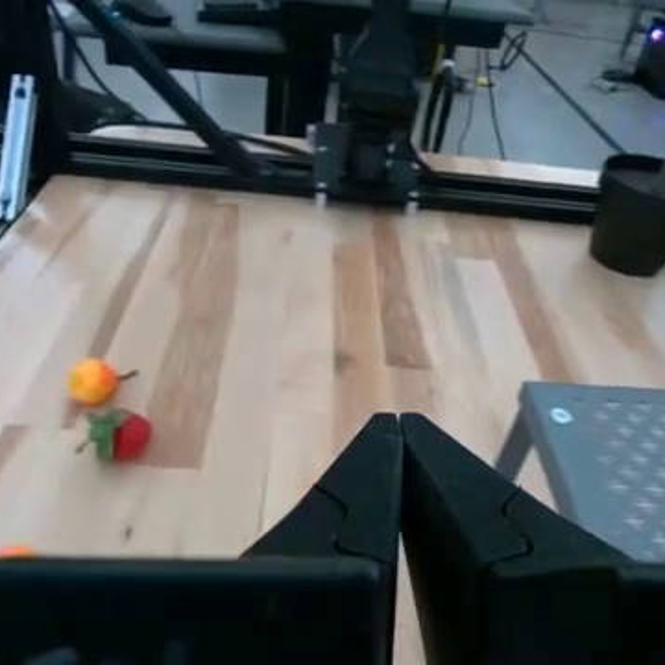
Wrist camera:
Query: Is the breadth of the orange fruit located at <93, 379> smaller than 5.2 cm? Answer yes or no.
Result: yes
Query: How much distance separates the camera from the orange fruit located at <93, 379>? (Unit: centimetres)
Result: approximately 41.2 cm
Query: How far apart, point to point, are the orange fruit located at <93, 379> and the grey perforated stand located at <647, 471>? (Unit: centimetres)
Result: approximately 34.1 cm
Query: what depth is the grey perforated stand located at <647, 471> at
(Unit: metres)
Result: approximately 0.251 m
